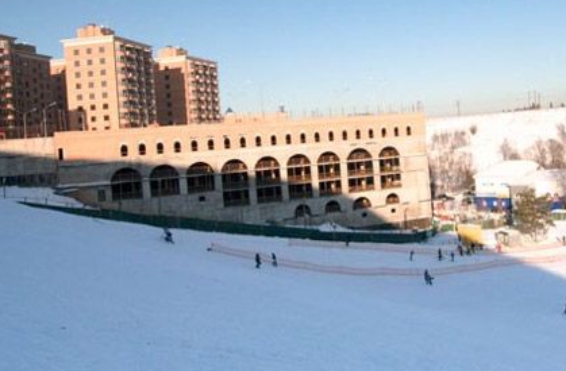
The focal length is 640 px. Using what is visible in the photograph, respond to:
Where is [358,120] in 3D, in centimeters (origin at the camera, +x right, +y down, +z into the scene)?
(822, -696, 6925)

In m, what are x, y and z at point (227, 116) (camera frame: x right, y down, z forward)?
(-6.05, -7.70, 74.18)

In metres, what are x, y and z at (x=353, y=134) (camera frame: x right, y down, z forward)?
(7.62, -5.50, 69.06)

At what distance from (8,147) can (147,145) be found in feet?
37.0

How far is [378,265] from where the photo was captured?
35.7 meters

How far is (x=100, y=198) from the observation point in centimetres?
5871

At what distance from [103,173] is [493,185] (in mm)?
39855

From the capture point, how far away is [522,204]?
148 feet

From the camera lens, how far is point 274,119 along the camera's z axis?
70.3 meters

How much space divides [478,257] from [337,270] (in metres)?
11.4

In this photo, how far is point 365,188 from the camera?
2734 inches

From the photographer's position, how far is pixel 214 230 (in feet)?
138

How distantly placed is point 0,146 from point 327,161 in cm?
3018

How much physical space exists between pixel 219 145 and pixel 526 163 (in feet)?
125

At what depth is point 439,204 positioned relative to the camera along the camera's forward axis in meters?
76.5

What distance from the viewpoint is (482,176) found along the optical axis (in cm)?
7379

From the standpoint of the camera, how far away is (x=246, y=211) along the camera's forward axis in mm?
63500

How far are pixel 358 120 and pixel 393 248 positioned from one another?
3036 centimetres
